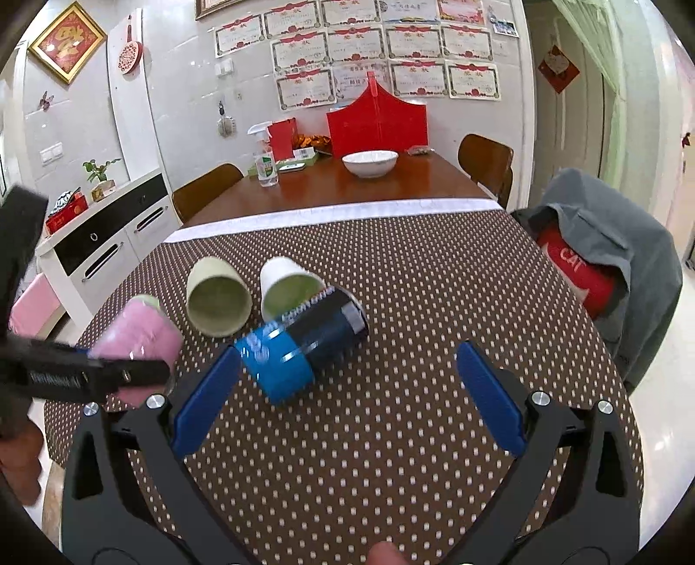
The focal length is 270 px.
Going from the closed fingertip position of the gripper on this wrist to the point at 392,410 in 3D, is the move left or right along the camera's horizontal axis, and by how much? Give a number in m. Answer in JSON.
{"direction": "right", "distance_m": 0.036}

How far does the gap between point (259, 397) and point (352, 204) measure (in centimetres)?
46.4

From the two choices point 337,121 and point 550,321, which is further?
point 337,121

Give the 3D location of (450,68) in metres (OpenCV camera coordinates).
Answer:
(0.486, -0.975, 0.962)

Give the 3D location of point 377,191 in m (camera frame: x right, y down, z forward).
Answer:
(0.069, -0.197, 0.653)

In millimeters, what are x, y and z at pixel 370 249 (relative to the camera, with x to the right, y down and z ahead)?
(32, -32, 424)

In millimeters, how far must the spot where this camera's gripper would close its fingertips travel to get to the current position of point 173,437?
93

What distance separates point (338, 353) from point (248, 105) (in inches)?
54.30

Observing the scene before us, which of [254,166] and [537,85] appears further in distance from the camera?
[537,85]

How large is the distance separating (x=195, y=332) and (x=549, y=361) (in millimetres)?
427

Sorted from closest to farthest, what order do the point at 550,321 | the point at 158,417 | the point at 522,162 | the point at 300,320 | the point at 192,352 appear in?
1. the point at 158,417
2. the point at 300,320
3. the point at 550,321
4. the point at 192,352
5. the point at 522,162

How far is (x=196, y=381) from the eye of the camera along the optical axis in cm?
7.6

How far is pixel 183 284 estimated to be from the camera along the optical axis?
41.4 cm

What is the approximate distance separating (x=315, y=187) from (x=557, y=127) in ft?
7.03

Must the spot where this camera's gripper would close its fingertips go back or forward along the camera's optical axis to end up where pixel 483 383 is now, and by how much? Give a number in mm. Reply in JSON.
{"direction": "back", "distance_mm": 47}

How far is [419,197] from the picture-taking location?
58.6 centimetres

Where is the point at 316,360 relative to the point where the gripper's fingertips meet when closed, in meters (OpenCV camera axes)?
(-0.029, 0.039, 0.085)

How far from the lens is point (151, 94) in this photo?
101.9 cm

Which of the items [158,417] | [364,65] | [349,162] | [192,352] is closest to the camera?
[158,417]

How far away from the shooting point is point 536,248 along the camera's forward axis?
1.199 feet

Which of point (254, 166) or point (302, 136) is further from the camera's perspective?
point (302, 136)

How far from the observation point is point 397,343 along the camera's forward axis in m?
0.27

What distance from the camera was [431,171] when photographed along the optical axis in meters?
0.77

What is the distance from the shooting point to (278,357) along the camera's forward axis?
0.653 ft

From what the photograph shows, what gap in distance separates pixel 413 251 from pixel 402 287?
0.09 metres

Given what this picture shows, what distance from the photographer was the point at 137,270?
0.49 m

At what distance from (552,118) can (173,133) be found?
2.78 metres
